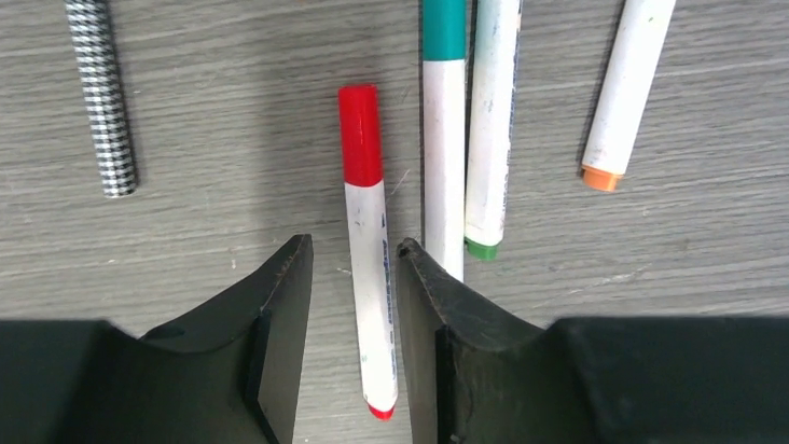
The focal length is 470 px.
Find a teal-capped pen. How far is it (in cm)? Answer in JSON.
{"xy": [444, 132], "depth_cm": 14.2}
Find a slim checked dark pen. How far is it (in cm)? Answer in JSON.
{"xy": [94, 67], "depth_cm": 13.5}
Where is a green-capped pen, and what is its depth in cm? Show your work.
Position in the image: (494, 99)
Edge pixels: (471, 91), (514, 93)
Size in pixels = √((514 - 471)² + (93 - 91)²) = 43 px
Physical size ≈ 1.3 cm
Depth = focal length · physical size / size in pixels = 470 · 1.3 / 43 = 14.2 cm
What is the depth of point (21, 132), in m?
0.149
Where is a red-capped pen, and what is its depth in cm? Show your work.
Position in the image: (370, 272)
Edge pixels: (350, 254), (389, 251)
Size in pixels = √((389 - 350)² + (254 - 251)²) = 39 px
Physical size ≈ 1.3 cm
Depth = focal length · physical size / size in pixels = 470 · 1.3 / 39 = 15.7 cm
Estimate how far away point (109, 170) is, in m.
0.145
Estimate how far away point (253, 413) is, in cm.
7.2
